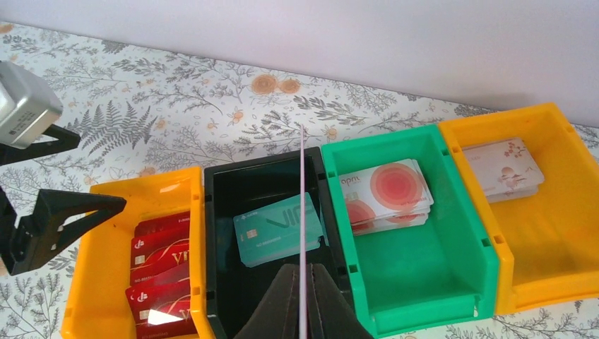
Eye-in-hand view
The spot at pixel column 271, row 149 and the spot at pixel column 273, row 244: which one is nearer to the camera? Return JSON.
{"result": "spot at pixel column 273, row 244"}
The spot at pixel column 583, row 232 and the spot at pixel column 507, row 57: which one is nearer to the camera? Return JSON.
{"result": "spot at pixel column 583, row 232"}
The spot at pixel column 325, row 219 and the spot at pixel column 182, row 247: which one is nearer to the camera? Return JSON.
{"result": "spot at pixel column 325, row 219"}
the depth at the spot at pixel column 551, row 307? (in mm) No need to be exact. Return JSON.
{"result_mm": 290}
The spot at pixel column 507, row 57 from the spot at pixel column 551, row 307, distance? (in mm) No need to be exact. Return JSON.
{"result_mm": 261}
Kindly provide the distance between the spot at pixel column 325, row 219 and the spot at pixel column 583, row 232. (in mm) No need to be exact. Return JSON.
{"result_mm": 246}
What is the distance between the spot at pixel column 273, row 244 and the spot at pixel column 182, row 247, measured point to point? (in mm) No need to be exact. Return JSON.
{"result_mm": 102}
